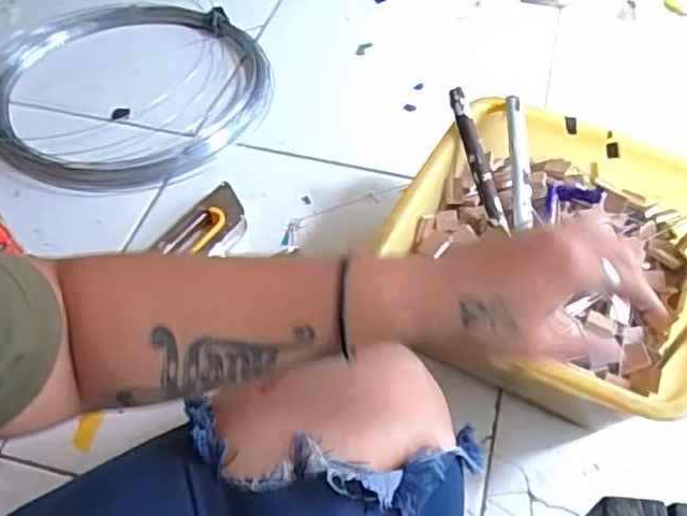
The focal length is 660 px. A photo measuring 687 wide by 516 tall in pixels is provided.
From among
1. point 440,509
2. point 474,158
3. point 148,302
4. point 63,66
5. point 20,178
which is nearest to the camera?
point 148,302

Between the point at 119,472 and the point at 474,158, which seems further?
the point at 474,158

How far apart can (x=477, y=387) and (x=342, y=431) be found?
0.216m

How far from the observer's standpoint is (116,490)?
426mm

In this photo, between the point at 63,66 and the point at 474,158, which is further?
the point at 63,66

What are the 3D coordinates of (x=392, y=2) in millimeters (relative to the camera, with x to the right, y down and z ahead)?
(73, -378, 979)

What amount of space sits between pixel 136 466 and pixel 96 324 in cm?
14.3

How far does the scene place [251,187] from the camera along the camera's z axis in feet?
2.453

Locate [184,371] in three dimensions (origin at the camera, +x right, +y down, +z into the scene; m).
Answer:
(-0.081, 0.058, 0.343)

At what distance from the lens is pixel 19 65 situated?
2.802ft

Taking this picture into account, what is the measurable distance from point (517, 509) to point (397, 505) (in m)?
0.186

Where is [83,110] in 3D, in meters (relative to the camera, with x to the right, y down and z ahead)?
(-0.318, -0.181, 0.832)

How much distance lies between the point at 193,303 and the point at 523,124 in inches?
15.91

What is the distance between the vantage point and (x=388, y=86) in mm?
938

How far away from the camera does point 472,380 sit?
58.3 centimetres

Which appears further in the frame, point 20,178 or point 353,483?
point 20,178

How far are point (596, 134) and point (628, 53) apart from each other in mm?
406

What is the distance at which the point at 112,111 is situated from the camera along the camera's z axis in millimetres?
826

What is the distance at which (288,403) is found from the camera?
1.370 feet

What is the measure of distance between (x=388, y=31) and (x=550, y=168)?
40.1cm

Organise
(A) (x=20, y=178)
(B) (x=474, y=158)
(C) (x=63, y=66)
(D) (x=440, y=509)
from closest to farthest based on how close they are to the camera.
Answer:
(D) (x=440, y=509) < (B) (x=474, y=158) < (A) (x=20, y=178) < (C) (x=63, y=66)

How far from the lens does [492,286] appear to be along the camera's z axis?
346mm

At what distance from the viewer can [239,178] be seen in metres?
0.752
